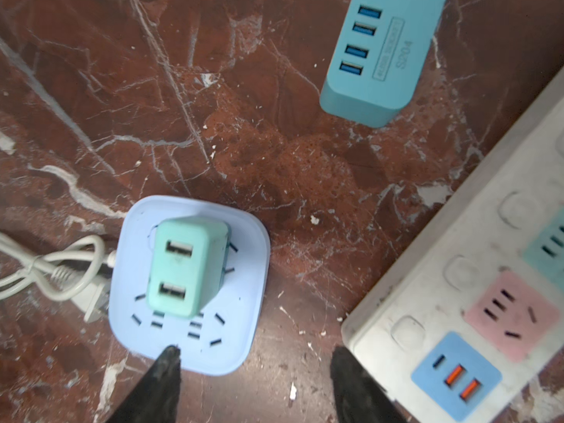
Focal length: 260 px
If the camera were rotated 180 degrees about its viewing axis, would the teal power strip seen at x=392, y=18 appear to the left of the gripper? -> yes
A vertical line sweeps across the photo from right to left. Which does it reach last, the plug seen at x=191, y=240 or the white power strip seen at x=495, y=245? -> the plug
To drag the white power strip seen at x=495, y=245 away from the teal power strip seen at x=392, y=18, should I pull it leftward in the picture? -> no
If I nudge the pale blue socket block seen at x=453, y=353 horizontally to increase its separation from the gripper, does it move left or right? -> right
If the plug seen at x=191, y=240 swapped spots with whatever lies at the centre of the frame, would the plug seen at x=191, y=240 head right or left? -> right
